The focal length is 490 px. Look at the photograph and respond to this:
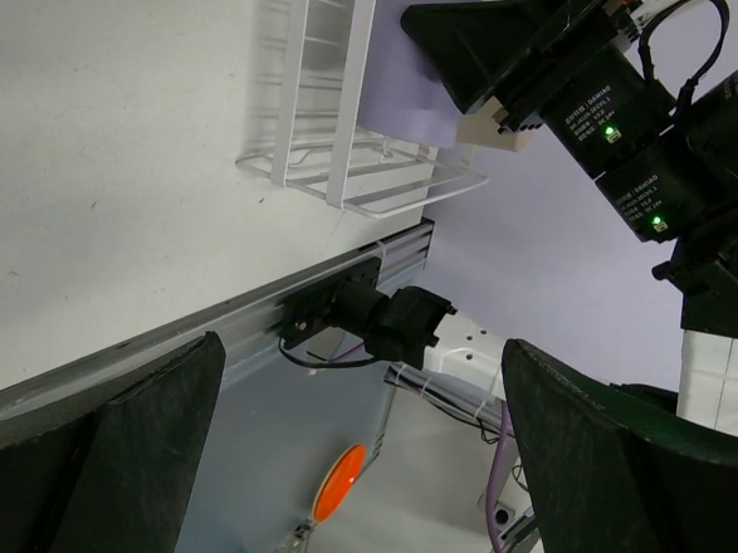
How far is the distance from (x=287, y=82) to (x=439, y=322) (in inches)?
12.02

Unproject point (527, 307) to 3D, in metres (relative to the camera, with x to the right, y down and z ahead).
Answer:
(0.266, 0.052, 0.819)

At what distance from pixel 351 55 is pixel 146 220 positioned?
0.594 feet

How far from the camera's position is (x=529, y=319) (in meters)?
0.823

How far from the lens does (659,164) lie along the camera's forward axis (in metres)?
0.268

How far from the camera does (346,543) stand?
1.349 meters

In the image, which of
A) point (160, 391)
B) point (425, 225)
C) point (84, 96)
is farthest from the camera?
point (425, 225)

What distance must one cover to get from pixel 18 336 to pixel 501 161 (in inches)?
26.27

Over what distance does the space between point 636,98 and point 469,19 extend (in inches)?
4.12

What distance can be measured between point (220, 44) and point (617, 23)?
0.834 ft

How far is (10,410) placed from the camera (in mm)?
313

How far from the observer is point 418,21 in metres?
0.302

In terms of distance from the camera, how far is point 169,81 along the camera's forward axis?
325 mm

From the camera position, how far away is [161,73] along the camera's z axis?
319mm

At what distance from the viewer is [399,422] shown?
111.6 cm

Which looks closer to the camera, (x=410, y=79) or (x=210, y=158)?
(x=410, y=79)

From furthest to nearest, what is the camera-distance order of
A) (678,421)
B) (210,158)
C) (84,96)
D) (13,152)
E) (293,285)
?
(293,285) → (210,158) → (84,96) → (13,152) → (678,421)

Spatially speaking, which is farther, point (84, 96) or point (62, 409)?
point (84, 96)

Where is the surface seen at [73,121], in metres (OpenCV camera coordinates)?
(-0.168, -0.088, 0.284)

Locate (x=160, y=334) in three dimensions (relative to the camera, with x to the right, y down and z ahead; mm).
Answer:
(-170, 48, 403)

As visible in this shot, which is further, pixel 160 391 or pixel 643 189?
pixel 643 189

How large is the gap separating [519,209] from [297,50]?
1.724 ft

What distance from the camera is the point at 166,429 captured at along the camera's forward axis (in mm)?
112
